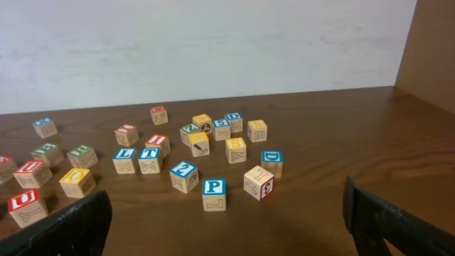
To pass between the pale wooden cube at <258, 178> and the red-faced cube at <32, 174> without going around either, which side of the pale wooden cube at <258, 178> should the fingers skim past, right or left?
Left.

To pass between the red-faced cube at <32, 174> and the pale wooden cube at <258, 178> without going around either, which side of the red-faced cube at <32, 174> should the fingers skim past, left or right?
Right.

